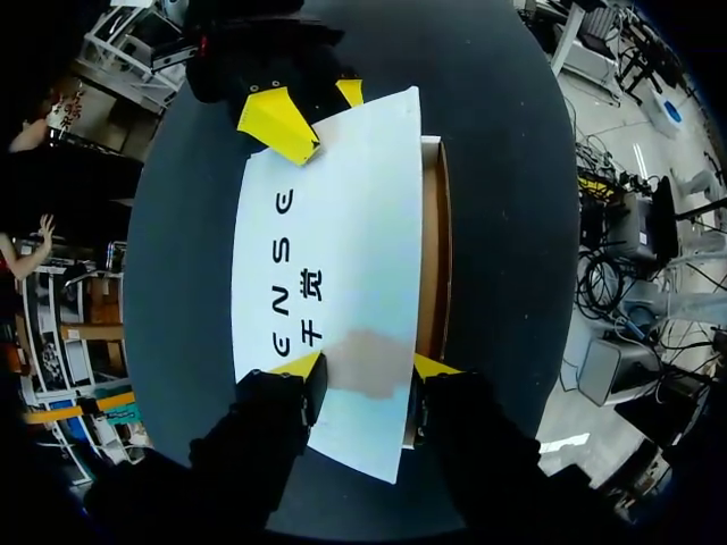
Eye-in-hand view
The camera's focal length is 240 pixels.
Between the surface at <306, 354> and the surface at <247, 82>, the one lying at greater depth is the surface at <306, 354>.
From the viewpoint of this photo, the surface at <556, 149> is fourteen centimetres away.
The scene depth at the lid seen at <329, 228> is ten centimetres.
Of the surface at <362, 89> and the surface at <453, 250>, the one farther from the camera is the surface at <362, 89>.
The estimated distance from the lid seen at <329, 228> to the surface at <236, 90> is eight centimetres.
